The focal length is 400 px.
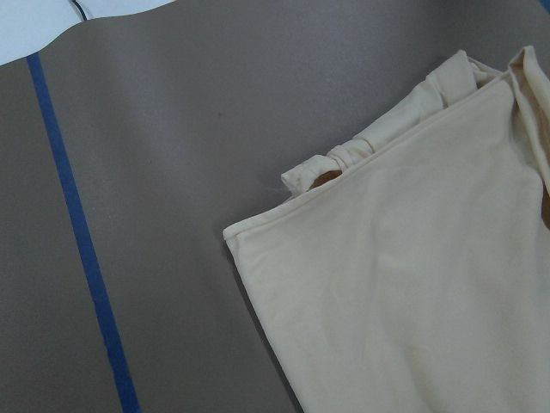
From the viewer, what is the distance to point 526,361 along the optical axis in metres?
0.24

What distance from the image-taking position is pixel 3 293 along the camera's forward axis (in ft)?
0.88

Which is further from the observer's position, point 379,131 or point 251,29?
point 251,29

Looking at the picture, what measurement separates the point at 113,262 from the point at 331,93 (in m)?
0.20

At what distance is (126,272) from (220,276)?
0.209 ft

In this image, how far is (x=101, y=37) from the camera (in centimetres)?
33.0

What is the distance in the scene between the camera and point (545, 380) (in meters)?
0.24

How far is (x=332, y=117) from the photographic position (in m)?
0.30

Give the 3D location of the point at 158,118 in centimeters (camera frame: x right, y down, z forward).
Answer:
(-8.9, -6.9, 30.4)

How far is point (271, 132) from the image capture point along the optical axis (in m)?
0.30

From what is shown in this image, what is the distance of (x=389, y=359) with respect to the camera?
0.24 metres

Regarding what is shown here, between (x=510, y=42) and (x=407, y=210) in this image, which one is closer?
(x=407, y=210)

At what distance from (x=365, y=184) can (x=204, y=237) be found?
0.386 feet

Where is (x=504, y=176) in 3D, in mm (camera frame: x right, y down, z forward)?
(159, -22, 278)

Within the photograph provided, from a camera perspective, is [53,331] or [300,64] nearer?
[53,331]

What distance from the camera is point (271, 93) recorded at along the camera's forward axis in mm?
307

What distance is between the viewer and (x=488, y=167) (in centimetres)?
28.1

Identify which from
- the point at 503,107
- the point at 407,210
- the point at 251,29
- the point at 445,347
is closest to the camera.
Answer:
the point at 445,347

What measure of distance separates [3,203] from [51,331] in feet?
0.33

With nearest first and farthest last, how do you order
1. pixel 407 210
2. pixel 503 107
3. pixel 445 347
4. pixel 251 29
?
pixel 445 347 < pixel 407 210 < pixel 503 107 < pixel 251 29

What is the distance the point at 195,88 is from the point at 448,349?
0.26 m

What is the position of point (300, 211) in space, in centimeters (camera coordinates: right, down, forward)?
(1.7, 0.2, 27.7)
